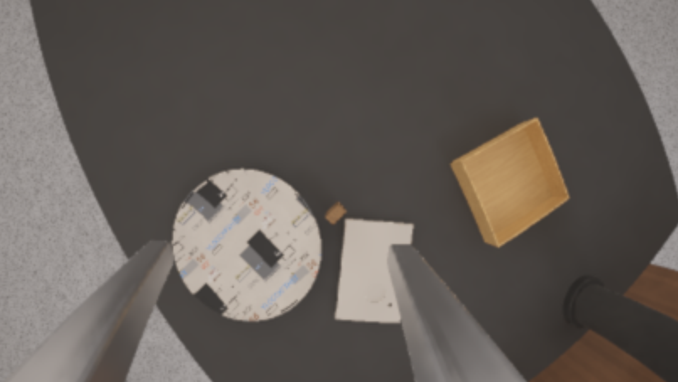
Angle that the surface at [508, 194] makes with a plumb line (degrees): 90
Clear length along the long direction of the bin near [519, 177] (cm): 13
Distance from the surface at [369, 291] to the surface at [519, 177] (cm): 27
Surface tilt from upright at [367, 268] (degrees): 90
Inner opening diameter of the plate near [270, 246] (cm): 20
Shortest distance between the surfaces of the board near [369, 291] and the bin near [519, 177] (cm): 9
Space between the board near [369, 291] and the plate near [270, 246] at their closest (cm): 3
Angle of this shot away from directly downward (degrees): 2
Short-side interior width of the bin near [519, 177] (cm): 12
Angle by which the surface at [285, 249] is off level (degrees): 0
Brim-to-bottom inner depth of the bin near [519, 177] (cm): 4
